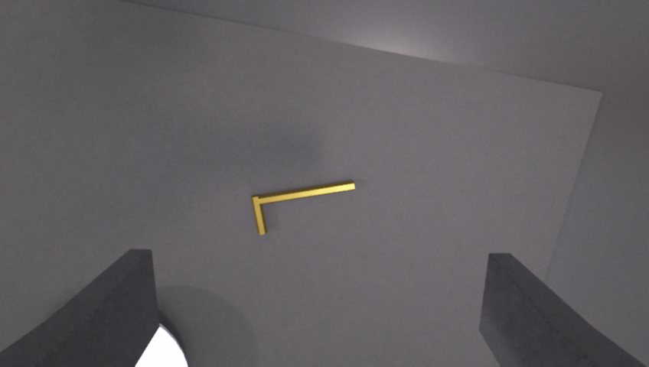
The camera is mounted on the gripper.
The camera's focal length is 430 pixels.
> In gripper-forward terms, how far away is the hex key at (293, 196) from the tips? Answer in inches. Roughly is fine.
Looks like 6 in.
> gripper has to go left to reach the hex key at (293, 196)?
yes
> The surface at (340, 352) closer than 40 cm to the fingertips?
yes
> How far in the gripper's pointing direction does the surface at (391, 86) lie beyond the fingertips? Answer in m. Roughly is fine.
0.17 m along the approach axis.
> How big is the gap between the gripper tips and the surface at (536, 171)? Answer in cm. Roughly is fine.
Close to 22 cm.
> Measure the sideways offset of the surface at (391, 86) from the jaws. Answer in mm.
Approximately 42 mm right.
